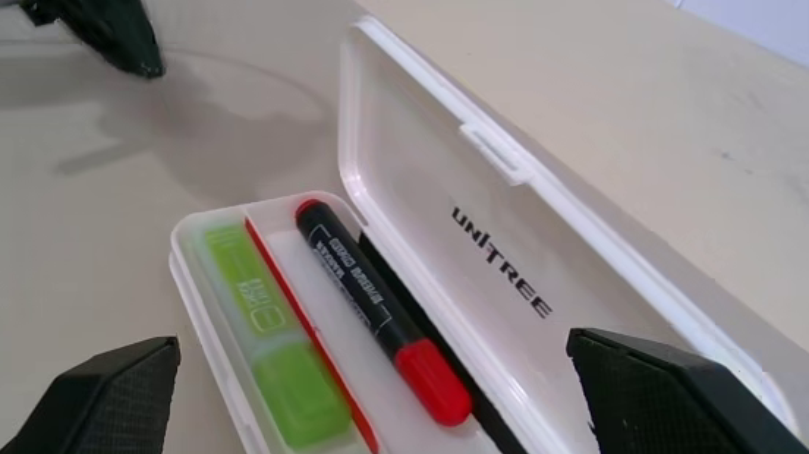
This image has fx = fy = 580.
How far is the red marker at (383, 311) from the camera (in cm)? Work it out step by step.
Physical size ~ 1.6 cm
Edge pixels: (366, 324), (397, 301)
Apparent size = sqrt((397 - 366)**2 + (324 - 301)**2) = 39 px
Distance = focal length * physical size / apparent size = 580 * 1.6 / 39 = 23.8 cm
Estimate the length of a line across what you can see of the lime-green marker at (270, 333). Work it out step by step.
Physical size ~ 2.5 cm
Edge pixels: (240, 349), (296, 321)
Apparent size = sqrt((296 - 240)**2 + (349 - 321)**2) = 63 px
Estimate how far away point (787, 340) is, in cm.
27.0
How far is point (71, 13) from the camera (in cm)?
27.8
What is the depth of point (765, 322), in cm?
27.8
